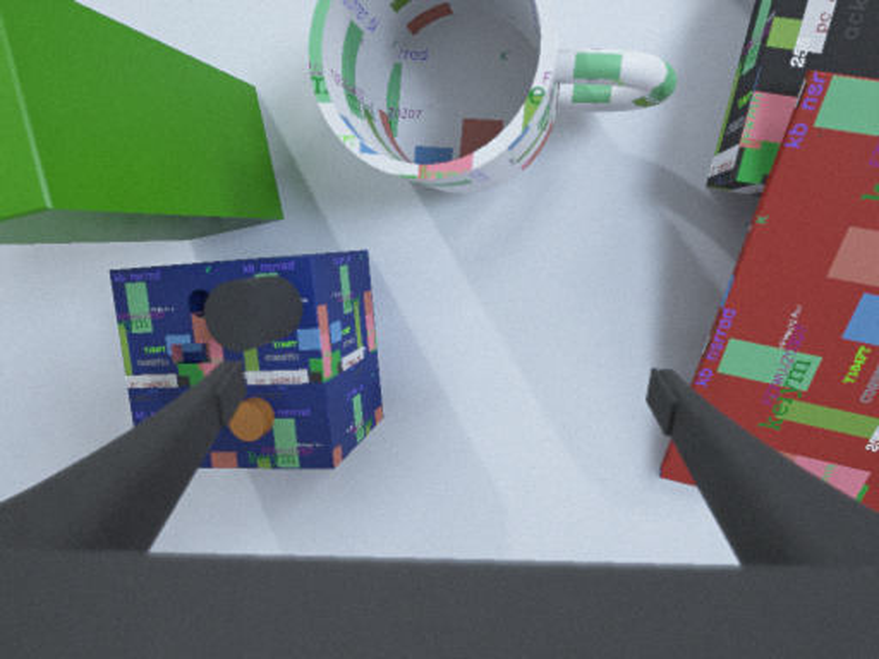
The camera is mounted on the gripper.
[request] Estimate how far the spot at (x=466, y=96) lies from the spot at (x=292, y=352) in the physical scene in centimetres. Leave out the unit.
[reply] 12.3
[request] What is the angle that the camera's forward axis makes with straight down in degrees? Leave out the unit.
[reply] 15
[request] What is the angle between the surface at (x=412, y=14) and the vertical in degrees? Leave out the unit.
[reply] 0
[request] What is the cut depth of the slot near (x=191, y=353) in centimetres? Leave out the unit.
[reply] 0.6
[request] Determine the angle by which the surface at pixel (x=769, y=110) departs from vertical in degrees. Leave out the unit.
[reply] 90
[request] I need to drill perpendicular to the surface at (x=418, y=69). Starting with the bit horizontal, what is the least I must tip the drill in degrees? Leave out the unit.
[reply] 90
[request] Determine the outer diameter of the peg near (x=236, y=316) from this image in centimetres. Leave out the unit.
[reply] 2.2
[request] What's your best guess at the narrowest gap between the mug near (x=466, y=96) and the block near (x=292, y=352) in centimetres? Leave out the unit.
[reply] 3.7
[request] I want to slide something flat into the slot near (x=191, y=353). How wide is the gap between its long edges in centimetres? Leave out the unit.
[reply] 0.8
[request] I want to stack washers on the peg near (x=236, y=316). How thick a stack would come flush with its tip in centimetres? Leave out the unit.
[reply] 2.4
